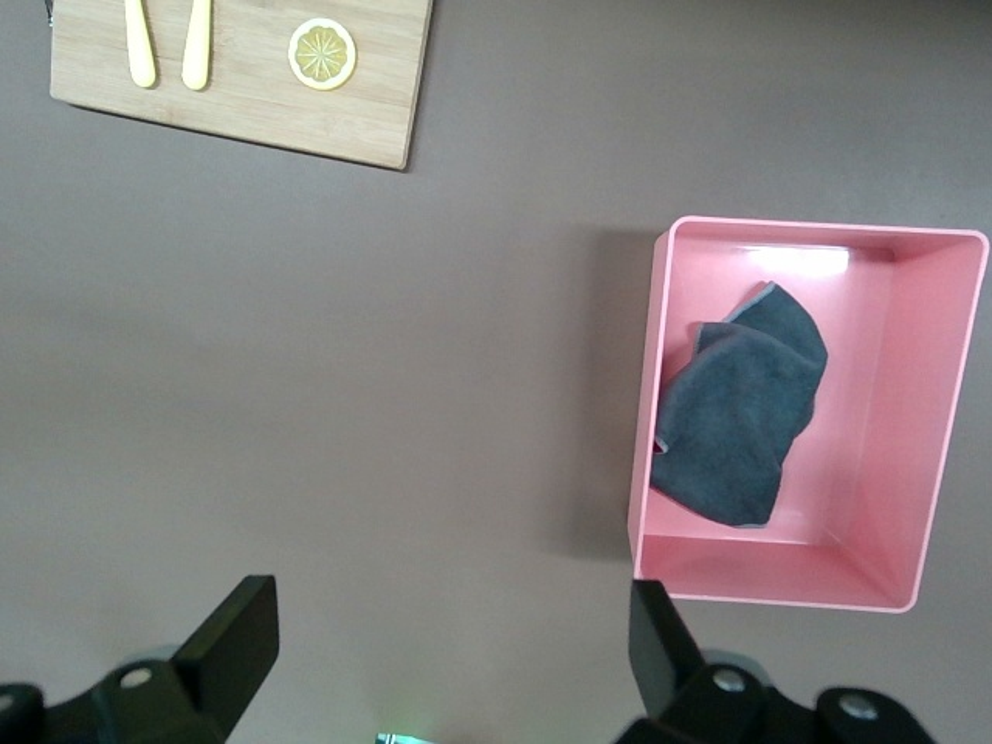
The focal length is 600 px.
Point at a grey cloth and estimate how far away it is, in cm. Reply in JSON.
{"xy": [735, 409], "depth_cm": 55.7}
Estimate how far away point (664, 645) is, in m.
0.12
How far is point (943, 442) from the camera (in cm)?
48.3
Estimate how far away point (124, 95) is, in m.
0.55
